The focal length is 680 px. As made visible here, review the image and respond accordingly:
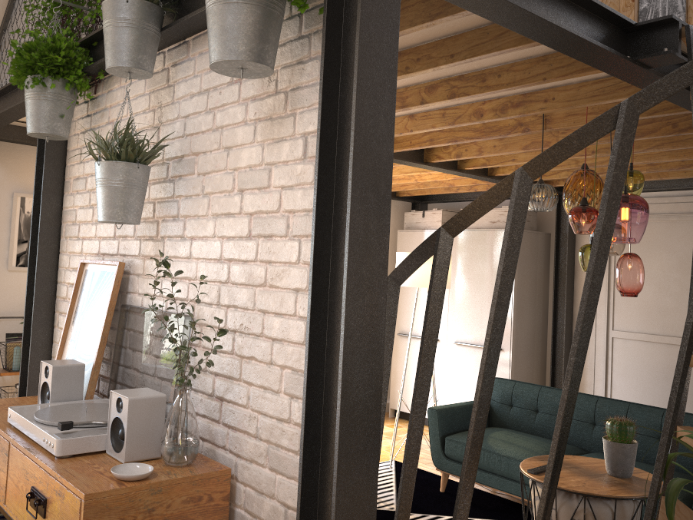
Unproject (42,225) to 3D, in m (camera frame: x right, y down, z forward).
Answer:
(-1.45, -0.17, 3.22)

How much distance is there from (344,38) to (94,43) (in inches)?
64.4

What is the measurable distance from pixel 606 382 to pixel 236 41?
5.39 m

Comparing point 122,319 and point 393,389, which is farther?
point 393,389

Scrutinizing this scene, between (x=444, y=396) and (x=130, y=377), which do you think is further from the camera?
(x=444, y=396)

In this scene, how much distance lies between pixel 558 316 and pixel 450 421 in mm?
1991

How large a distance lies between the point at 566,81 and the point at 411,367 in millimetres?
4384

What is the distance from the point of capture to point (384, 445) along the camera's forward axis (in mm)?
6148

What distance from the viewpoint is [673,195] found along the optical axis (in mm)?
5771

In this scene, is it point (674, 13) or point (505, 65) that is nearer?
point (505, 65)

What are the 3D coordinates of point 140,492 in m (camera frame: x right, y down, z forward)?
(-0.54, 0.61, 1.80)

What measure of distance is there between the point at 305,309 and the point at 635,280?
239 centimetres

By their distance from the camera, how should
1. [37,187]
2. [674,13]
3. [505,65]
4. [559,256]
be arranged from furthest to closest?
[559,256] > [674,13] > [37,187] > [505,65]

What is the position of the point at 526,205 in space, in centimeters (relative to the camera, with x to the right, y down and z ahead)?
(41, -12, 154)

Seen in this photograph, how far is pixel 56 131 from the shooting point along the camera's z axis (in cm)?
291

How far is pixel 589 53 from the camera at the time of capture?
7.76 ft

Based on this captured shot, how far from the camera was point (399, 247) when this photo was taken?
24.0ft

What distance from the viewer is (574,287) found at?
6417mm

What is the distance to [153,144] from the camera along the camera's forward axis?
95.3 inches

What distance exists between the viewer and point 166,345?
7.69 ft

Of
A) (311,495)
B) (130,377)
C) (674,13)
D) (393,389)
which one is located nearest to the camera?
(311,495)

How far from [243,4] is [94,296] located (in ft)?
5.00

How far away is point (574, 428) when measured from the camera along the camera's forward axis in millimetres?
4755
